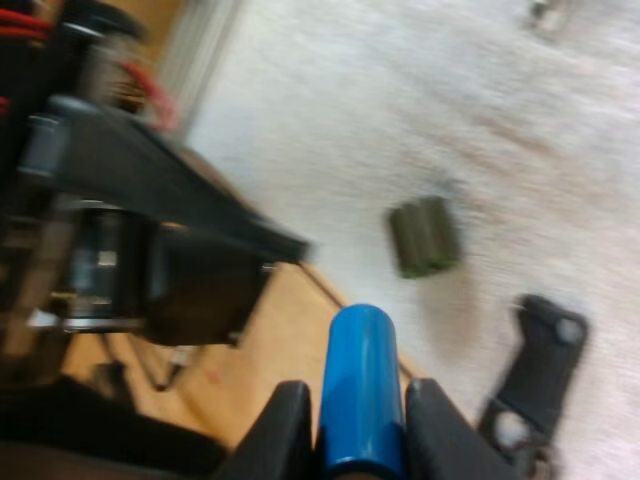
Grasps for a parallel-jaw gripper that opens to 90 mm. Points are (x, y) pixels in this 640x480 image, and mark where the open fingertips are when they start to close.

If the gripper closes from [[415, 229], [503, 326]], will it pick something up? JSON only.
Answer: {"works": false, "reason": "finger_hits_object"}

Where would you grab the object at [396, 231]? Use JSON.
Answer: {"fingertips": [[389, 257], [486, 214]]}

